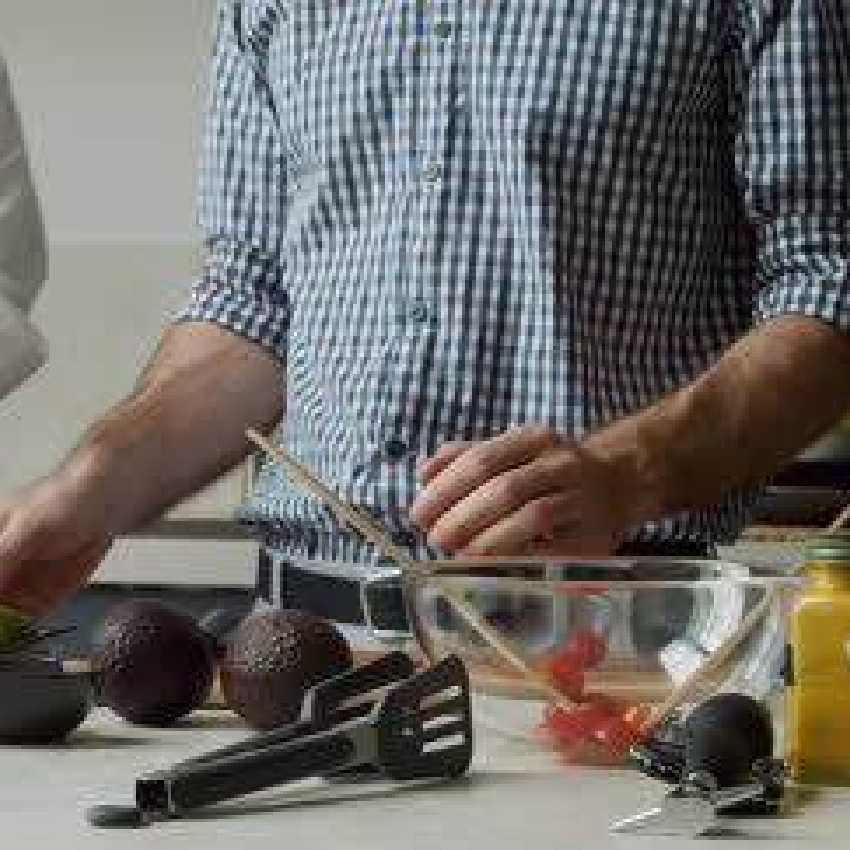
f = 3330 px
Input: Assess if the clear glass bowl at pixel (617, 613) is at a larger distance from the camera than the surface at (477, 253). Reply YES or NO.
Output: NO.
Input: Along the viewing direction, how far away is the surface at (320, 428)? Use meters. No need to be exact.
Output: 2.7m, roughly.
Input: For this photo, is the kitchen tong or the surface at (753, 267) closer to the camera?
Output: The kitchen tong is nearer the lens.
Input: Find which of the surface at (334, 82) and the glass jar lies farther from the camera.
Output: I'd go with the surface at (334, 82).
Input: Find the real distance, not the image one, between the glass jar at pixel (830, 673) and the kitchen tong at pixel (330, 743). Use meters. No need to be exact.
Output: It comes to 0.3m.
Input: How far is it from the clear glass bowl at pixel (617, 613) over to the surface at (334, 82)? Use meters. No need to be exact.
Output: Around 0.9m.
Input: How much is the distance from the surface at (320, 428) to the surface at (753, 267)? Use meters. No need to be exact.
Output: Somewhere around 0.4m.
